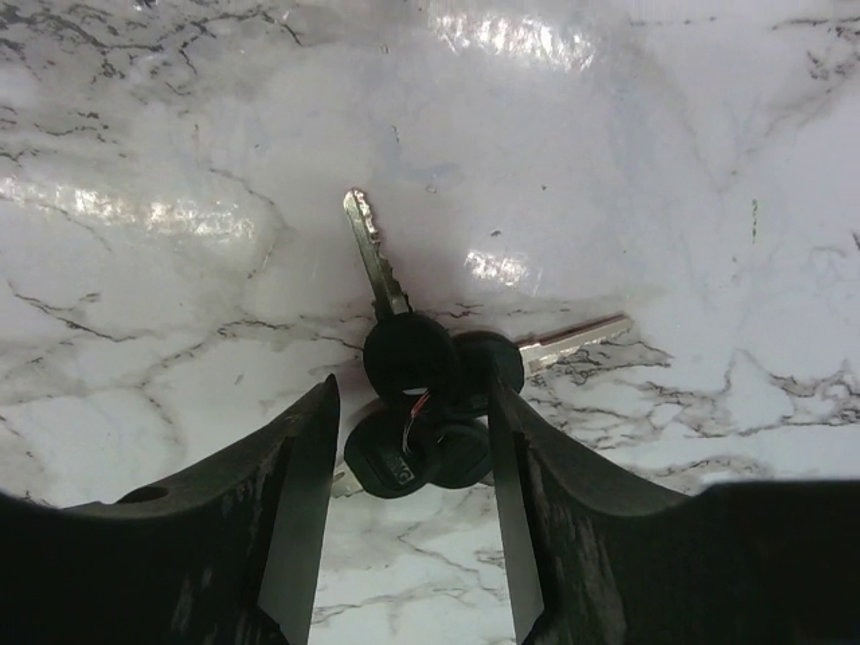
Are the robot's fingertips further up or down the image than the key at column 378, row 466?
up
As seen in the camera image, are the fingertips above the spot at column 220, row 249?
no
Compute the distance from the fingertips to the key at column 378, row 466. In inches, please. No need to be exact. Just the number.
1
